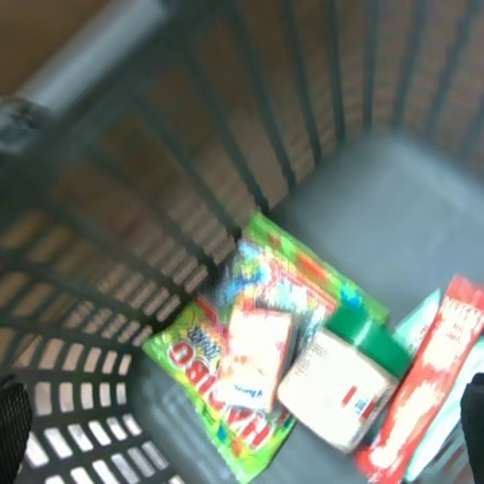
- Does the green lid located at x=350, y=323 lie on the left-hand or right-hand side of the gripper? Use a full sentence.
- The lateral correction needed for the green lid located at x=350, y=323 is to the right.
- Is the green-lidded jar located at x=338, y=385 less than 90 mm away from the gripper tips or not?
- No
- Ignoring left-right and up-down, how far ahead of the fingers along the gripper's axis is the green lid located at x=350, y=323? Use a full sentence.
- The axial distance from the jaws to the green lid located at x=350, y=323 is 7.2 in.
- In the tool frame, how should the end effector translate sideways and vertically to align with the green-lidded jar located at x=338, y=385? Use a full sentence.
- Move the gripper 2.4 in to the right and 5.6 in down.
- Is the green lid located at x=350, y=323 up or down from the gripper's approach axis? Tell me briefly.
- Shift down.
